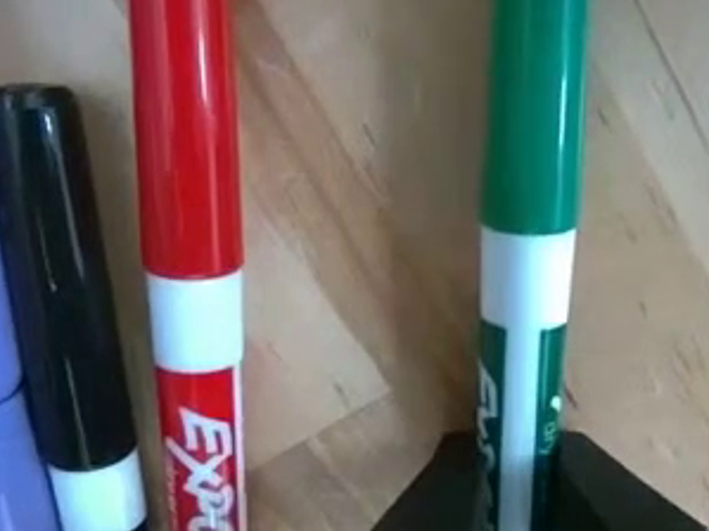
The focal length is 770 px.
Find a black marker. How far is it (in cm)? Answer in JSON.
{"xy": [32, 114], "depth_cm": 8.5}
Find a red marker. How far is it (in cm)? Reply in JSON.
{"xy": [193, 306], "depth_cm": 9.1}
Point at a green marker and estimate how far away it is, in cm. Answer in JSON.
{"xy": [537, 110], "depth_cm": 7.9}
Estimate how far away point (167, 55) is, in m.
0.081
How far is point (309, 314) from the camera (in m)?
0.098
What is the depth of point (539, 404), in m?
0.091
